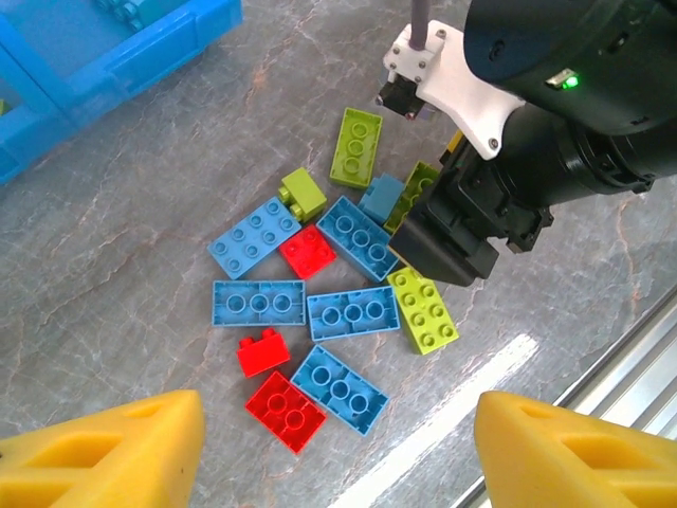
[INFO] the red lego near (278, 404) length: 0.047 m
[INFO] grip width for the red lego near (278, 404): 0.032 m
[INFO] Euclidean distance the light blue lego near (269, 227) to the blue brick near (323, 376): 0.114 m
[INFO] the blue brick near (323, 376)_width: 0.031 m
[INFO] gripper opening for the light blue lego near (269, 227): 0.031 m
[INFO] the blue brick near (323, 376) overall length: 0.063 m
